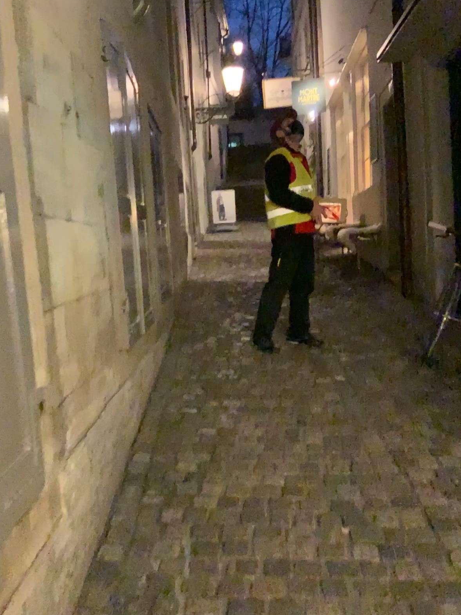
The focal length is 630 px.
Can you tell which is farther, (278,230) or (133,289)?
(278,230)

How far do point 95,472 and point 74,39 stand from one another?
1.60 meters

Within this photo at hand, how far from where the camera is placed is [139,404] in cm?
338

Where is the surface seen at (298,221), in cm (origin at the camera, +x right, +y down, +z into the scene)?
(51, -63, 469)

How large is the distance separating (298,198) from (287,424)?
202cm

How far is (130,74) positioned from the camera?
13.0 feet

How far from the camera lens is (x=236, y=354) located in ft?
15.2

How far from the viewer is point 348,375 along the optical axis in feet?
13.3

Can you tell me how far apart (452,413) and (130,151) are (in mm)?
2291

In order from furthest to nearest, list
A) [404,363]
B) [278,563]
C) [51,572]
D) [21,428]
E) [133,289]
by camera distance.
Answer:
[404,363]
[133,289]
[278,563]
[51,572]
[21,428]

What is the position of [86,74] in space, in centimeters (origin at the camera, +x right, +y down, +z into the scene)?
(-58, -94, 255)

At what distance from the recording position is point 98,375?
253 centimetres

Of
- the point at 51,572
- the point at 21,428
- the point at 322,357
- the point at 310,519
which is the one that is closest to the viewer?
the point at 21,428

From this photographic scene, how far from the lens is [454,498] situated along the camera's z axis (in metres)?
2.45

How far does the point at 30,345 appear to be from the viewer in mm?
1604

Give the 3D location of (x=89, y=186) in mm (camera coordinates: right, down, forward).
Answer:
(-571, -490, 2542)

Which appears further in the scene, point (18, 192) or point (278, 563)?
point (278, 563)

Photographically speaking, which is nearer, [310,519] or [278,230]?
[310,519]

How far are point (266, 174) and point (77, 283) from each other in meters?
2.69

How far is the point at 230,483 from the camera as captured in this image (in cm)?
262

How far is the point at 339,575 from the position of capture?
1.99 metres

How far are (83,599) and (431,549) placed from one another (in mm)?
1159

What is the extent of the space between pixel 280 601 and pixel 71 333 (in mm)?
1089
